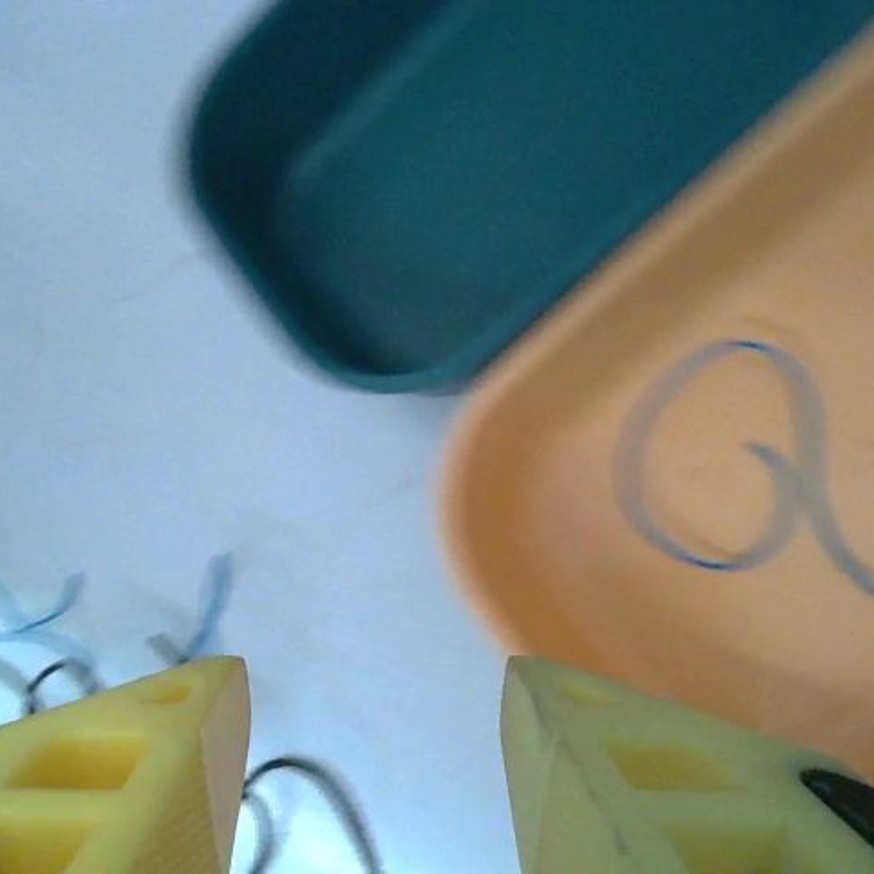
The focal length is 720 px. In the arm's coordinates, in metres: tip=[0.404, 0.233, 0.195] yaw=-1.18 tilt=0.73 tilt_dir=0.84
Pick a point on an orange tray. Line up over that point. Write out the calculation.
Orange tray: at (700, 496)
Going straight down, the gripper lands at: (534, 620)
Offset right in the picture ≈ 0.052 m
Offset up in the picture ≈ 0.040 m
Picture right, in the arm's axes = (cos(yaw), sin(yaw)) = (cos(-1.18), sin(-1.18)) = (0.381, -0.925)
Picture up, in the arm's axes = (-sin(yaw), cos(yaw)) = (0.925, 0.381)
Move = offset right × picture right + offset up × picture up = 0.052 × (0.381, -0.925) + 0.040 × (0.925, 0.381) = (0.057, -0.033) m
Target = tip + move = (0.404, 0.233) + (0.057, -0.033) = (0.461, 0.200) m
Length of the move = √(0.057² + (-0.033)²) = 0.066 m
Lined up before moving (within 0.02 m)? 0.066 ≥ 0.02, so no
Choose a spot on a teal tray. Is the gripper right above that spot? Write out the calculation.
Teal tray: at (416, 168)
Going straight down, the gripper lands at: (534, 620)
Offset right in the picture ≈ -0.049 m
Offset up in the picture ≈ 0.182 m
Picture right, in the arm's axes = (cos(yaw), sin(yaw)) = (cos(-1.18), sin(-1.18)) = (0.381, -0.925)
Picture up, in the arm's axes = (-sin(yaw), cos(yaw)) = (0.925, 0.381)
Move = offset right × picture right + offset up × picture up = -0.049 × (0.381, -0.925) + 0.182 × (0.925, 0.381) = (0.150, 0.115) m
Target = tip + move = (0.404, 0.233) + (0.150, 0.115) = (0.554, 0.348) m
Length of the move = √(0.150² + 0.115²) = 0.189 m
Lined up (within 0.02 m)? 0.189 ≥ 0.02, so no
